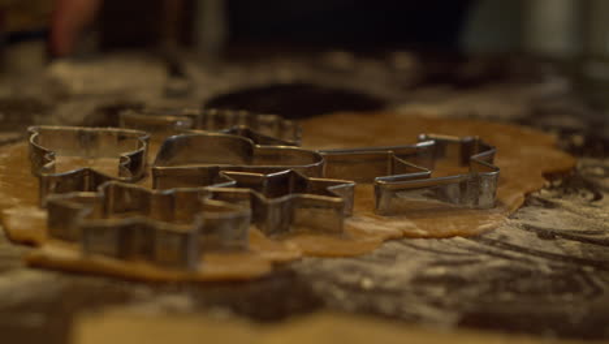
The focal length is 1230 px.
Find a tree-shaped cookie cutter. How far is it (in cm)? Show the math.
Location: (418, 170)
Endpoints: (324, 170), (499, 175)
Span in pixels = sqrt((499 - 324)^2 + (175 - 170)^2) = 175 px
Actual span: about 7.2 cm
Depth = focal length * actual span / span in pixels = 1230 * 7.2 / 175 = 50.6 cm
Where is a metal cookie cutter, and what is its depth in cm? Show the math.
Location: (148, 223)
Endpoints: (50, 218), (247, 231)
Span in pixels = sqrt((247 - 50)^2 + (231 - 218)^2) = 197 px
Actual span: about 6.7 cm
Depth = focal length * actual span / span in pixels = 1230 * 6.7 / 197 = 41.8 cm
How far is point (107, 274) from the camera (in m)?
0.39
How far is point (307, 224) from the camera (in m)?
0.44
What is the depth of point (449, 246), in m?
0.44
